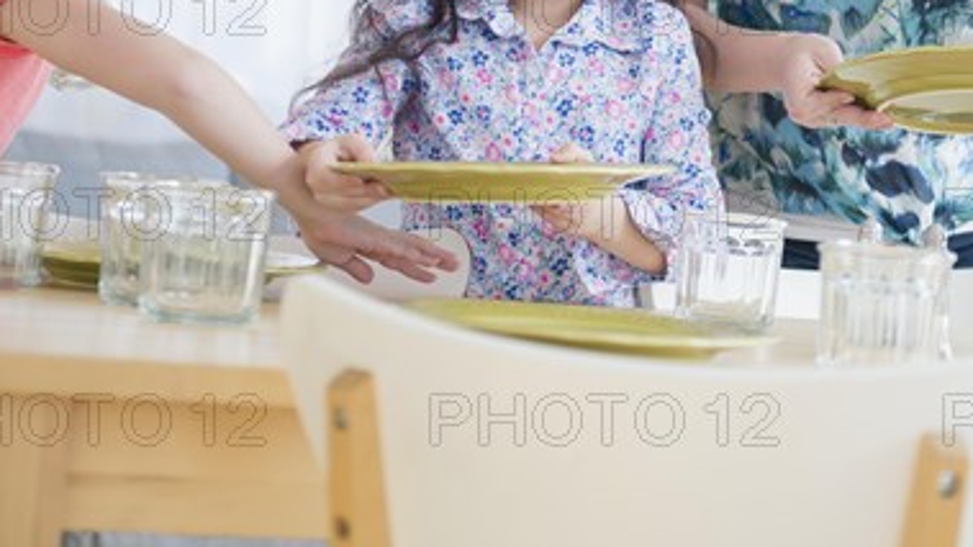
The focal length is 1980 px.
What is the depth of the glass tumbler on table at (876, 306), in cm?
148.8
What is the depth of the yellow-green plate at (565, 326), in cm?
150.5
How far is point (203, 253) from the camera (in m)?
1.507
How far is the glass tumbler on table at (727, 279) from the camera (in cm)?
164.7
